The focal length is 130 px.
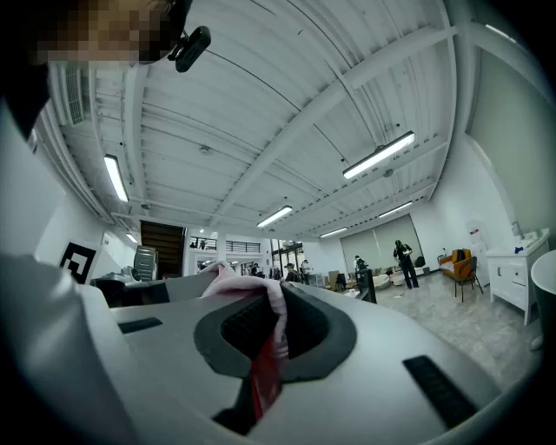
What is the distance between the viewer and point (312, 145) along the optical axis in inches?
68.33

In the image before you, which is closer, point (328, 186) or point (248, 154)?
point (248, 154)

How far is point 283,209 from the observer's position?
2.813m

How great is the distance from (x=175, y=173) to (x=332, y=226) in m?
5.043

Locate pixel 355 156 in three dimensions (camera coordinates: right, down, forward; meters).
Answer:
(1.289, -1.053, 1.924)

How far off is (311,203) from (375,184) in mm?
1689

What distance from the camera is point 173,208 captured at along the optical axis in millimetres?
2869

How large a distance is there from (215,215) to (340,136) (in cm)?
296.1

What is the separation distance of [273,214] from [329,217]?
2385 millimetres

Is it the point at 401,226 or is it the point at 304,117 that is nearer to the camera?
the point at 304,117

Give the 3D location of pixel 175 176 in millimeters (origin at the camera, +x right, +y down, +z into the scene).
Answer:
(-1852, -754, 1930)

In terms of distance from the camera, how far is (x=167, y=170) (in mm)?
1775

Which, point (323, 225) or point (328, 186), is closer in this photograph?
point (328, 186)

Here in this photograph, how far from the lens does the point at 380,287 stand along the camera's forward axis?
3.815m

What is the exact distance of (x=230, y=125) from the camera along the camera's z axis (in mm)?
1344

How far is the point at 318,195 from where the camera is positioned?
3.033 m

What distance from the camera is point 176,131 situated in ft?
4.051

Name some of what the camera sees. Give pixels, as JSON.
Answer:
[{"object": "cloth", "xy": [262, 352]}]
